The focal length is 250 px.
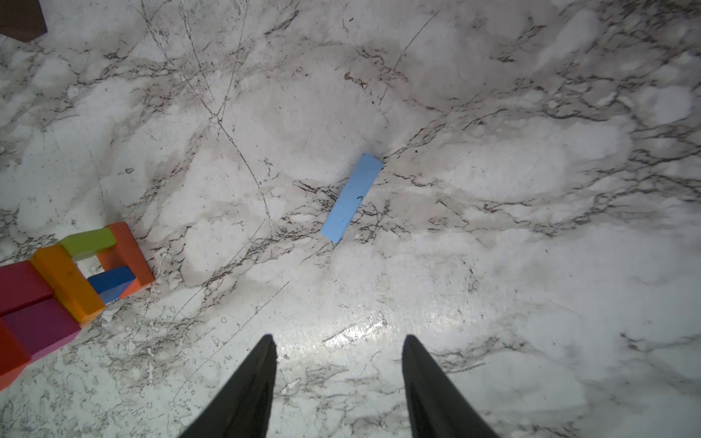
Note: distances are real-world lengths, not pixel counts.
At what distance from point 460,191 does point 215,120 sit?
0.201 metres

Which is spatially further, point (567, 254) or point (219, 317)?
point (219, 317)

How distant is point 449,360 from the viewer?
0.195 m

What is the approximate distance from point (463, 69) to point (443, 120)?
3.4 cm

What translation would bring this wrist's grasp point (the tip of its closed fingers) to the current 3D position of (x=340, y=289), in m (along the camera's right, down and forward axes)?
(0.001, 0.010, 0.109)

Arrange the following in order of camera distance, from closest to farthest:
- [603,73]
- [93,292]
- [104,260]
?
1. [603,73]
2. [93,292]
3. [104,260]

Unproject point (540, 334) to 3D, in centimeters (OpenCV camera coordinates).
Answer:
(14.9, 8.6, 18.2)

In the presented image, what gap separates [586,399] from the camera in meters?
0.182

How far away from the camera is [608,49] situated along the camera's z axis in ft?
0.507

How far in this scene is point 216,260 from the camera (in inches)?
8.63

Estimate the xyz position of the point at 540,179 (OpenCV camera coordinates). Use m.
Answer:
(0.139, -0.020, 0.170)

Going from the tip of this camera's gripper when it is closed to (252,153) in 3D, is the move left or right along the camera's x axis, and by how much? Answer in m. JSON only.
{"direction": "left", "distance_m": 0.072}

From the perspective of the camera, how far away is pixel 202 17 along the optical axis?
0.639ft

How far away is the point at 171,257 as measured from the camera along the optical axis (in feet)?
0.744

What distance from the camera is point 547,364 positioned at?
0.184 metres

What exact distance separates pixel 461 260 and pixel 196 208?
224mm

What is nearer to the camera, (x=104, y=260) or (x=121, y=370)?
(x=104, y=260)

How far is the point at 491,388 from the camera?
193 mm

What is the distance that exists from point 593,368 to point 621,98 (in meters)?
0.177

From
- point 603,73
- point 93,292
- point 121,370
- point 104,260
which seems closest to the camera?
point 603,73

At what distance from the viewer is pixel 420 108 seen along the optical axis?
17.6 cm

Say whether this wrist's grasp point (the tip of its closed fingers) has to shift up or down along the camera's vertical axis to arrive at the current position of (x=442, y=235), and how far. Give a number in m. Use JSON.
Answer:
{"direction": "up", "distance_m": 0.033}

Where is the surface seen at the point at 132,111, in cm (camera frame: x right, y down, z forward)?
(-18.3, -8.2, 21.5)

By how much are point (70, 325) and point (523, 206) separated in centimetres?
32.9

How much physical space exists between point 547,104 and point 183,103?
0.275 meters

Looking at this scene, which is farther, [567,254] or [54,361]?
[54,361]

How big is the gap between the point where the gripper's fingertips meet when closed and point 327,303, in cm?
11.5
